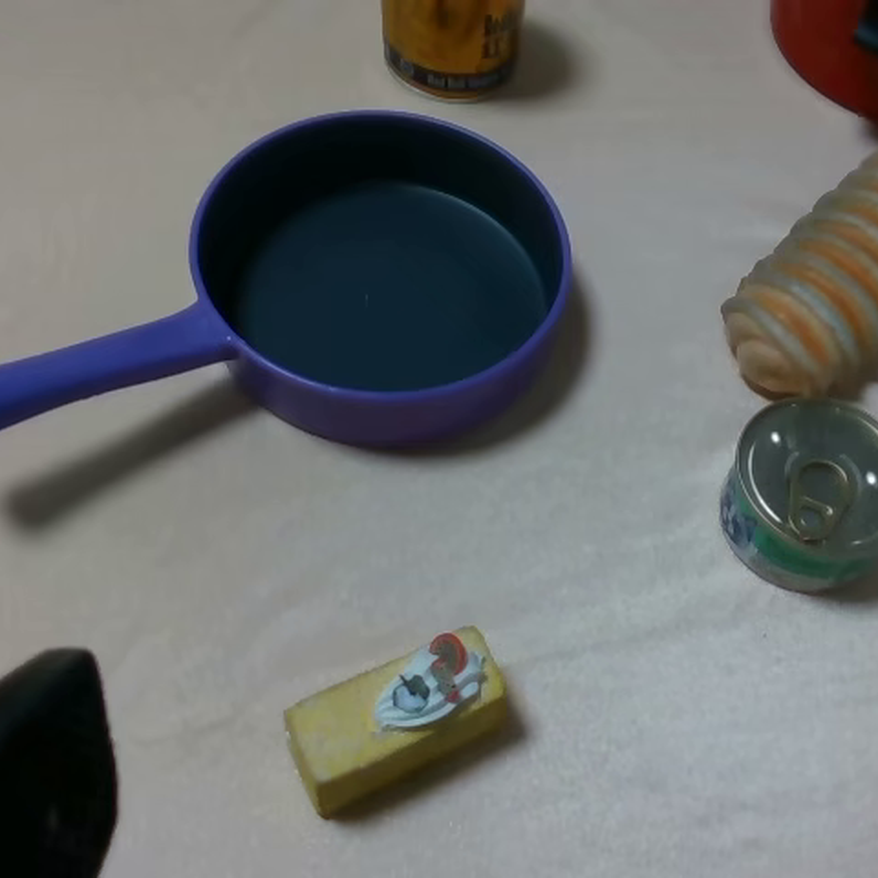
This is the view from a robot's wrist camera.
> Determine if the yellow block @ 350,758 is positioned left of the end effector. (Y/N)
Y
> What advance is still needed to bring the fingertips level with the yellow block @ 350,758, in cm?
16.0
